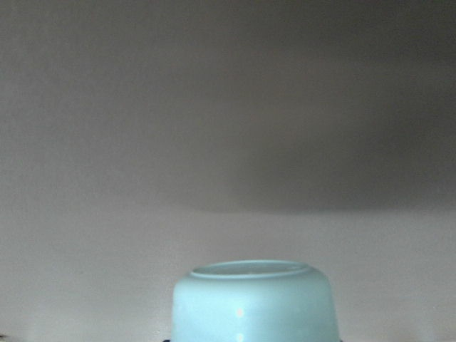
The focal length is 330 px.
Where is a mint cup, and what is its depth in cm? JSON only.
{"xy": [247, 301], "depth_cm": 9.2}
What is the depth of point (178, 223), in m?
0.159
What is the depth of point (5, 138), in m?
0.102
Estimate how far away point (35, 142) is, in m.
0.104
